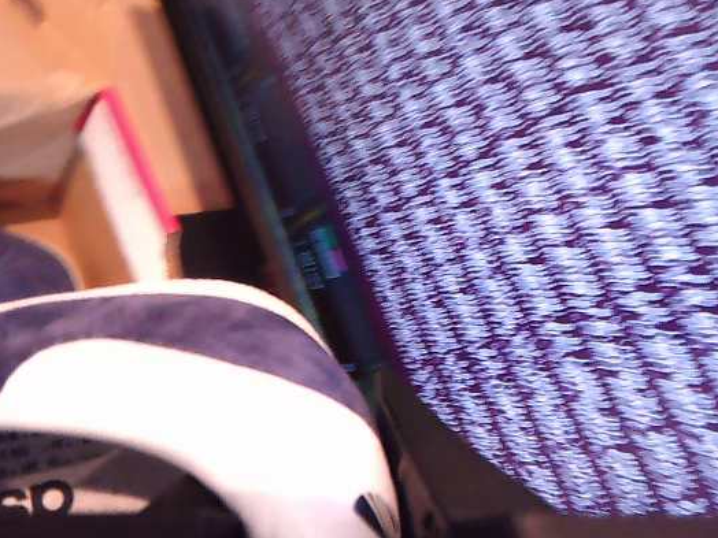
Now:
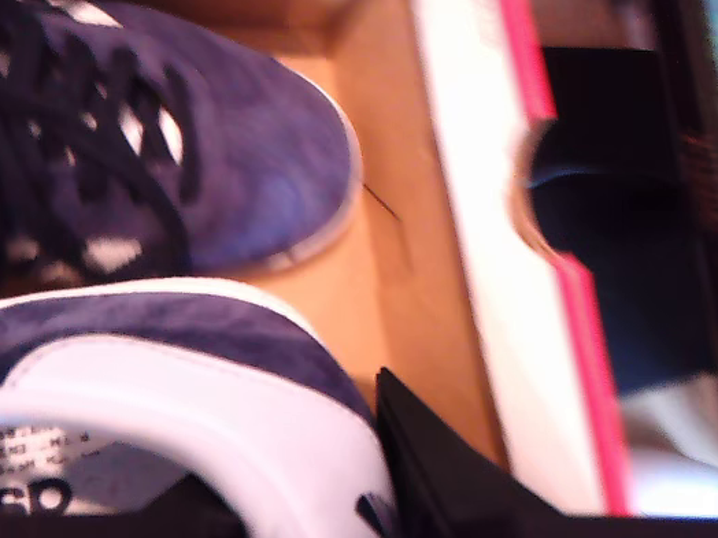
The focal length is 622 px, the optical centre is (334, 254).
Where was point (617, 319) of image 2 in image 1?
hidden
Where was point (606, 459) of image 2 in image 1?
hidden
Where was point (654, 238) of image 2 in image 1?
hidden
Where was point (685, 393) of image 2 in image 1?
hidden
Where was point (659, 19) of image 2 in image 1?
[237, 195]
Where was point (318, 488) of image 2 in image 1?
moved
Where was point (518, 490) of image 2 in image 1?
on the gripper
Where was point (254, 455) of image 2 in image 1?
moved
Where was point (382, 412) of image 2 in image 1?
on the gripper
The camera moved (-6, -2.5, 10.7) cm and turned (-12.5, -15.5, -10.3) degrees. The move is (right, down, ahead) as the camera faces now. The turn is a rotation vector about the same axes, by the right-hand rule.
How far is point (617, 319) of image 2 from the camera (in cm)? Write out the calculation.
In image 1: hidden, so can't triangulate
Depth ≈ 32.2 cm
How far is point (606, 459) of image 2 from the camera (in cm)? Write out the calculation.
In image 1: hidden, so can't triangulate
Depth ≈ 17.0 cm
